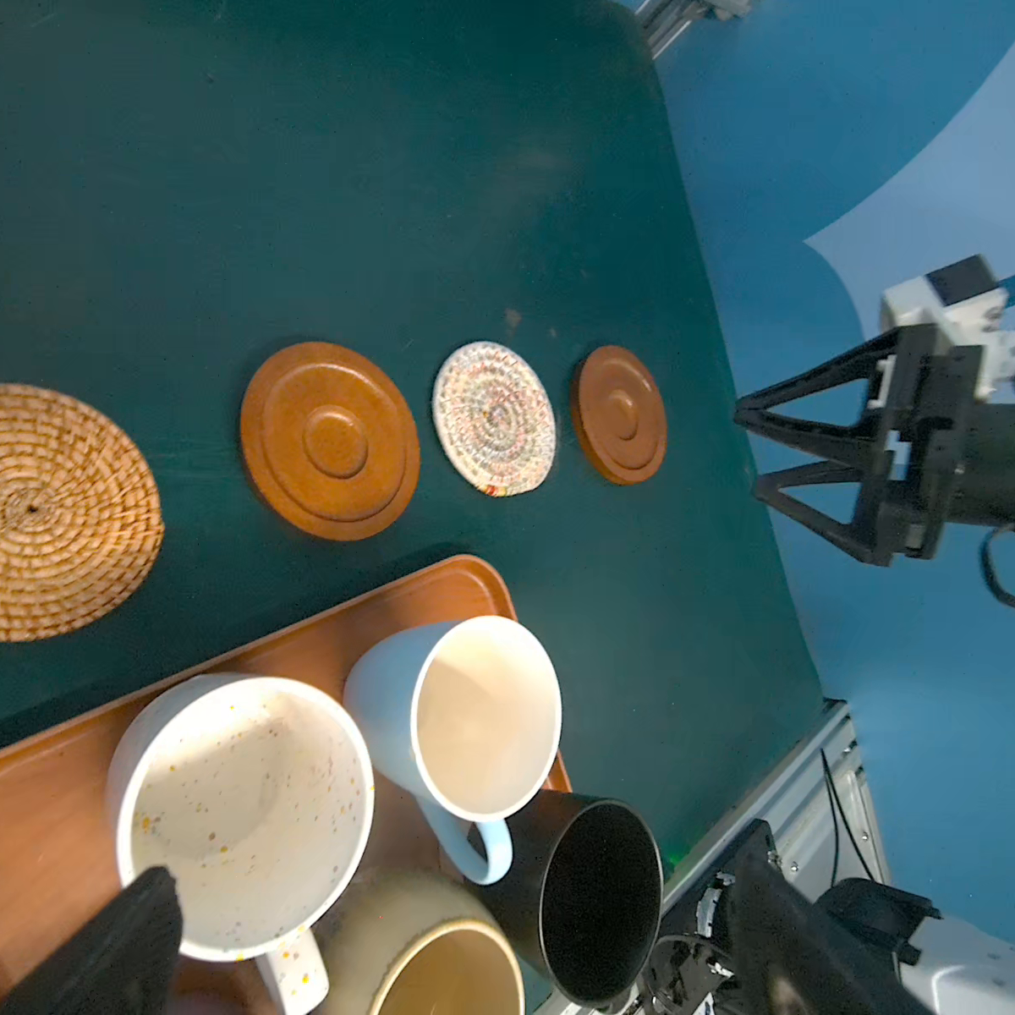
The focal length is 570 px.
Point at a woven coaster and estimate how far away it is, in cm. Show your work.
Pixel: (10, 523)
Edges: (10, 385), (10, 641)
Size in the image = 641 − 385 = 256 px
True size ≈ 10.5 cm
Distance from the camera = focal length × true size / size in the image = 570 × 10.5 / 256 = 23.4 cm
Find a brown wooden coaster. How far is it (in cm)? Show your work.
Pixel: (326, 420)
Edges: (254, 377), (405, 507)
Size in the image = √((405 − 254)² + (507 − 377)²) = 199 px
True size ≈ 10.8 cm
Distance from the camera = focal length × true size / size in the image = 570 × 10.8 / 199 = 30.9 cm
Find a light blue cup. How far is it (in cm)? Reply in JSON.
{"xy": [450, 699], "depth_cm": 31.2}
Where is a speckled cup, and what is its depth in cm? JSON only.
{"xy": [241, 776], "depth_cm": 28.5}
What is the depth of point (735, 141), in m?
0.553
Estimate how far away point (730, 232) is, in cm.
57.8
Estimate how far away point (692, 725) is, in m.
0.495
